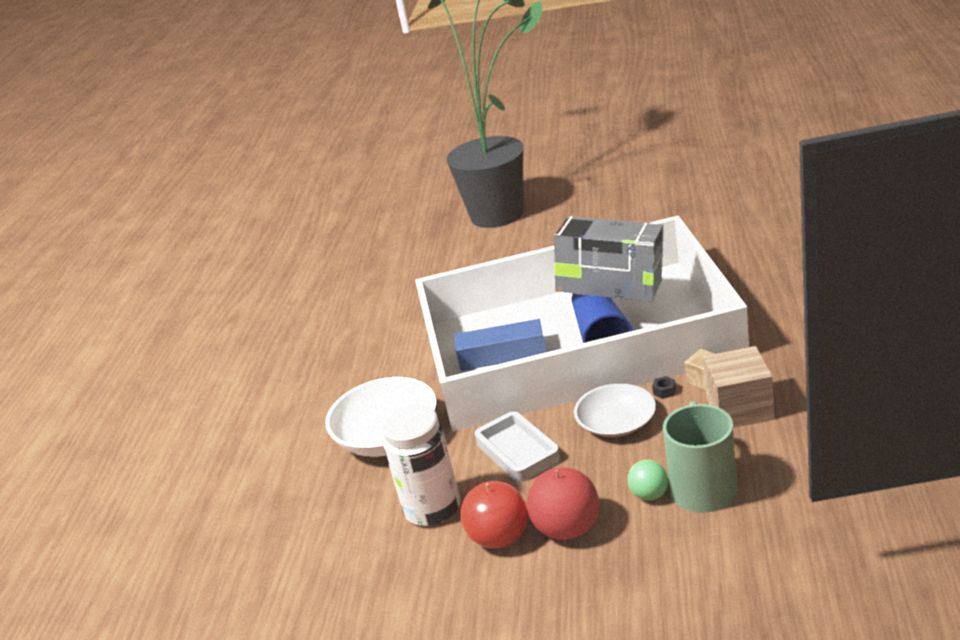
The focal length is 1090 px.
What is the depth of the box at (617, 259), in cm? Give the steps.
True span ~ 13.8 cm
Endpoints: (554, 254), (662, 263)
Span in pixels = sqrt((662 - 554)**2 + (263 - 254)**2) = 108 px
Distance = focal length * true span / span in pixels = 1090 * 13.8 / 108 = 139.3 cm
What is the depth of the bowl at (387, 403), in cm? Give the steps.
True span ~ 12.3 cm
Endpoints: (341, 445), (413, 380)
Span in pixels = sqrt((413 - 341)**2 + (445 - 380)**2) = 97 px
Distance = focal length * true span / span in pixels = 1090 * 12.3 / 97 = 138.2 cm
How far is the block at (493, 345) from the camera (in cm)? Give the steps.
True span ~ 11.6 cm
Endpoints: (456, 352), (543, 336)
Span in pixels = sqrt((543 - 456)**2 + (352 - 336)**2) = 88 px
Distance = focal length * true span / span in pixels = 1090 * 11.6 / 88 = 143.7 cm
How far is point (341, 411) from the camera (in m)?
1.36
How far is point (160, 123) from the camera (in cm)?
250.7
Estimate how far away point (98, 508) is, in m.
1.34
